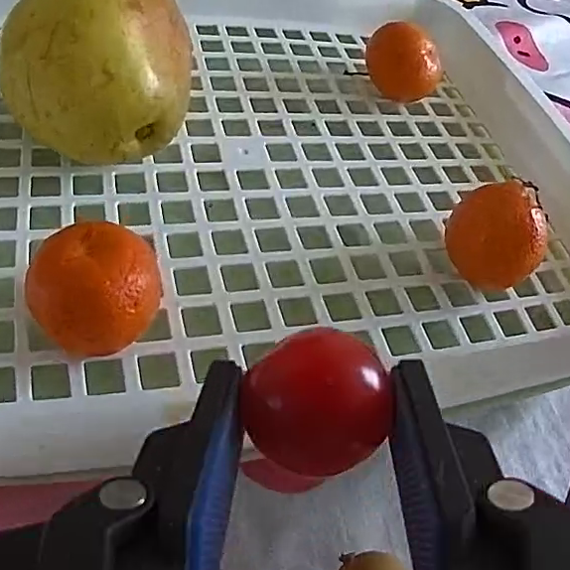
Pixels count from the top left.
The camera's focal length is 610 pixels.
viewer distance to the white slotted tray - 22.9 cm
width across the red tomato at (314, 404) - 2.8 cm
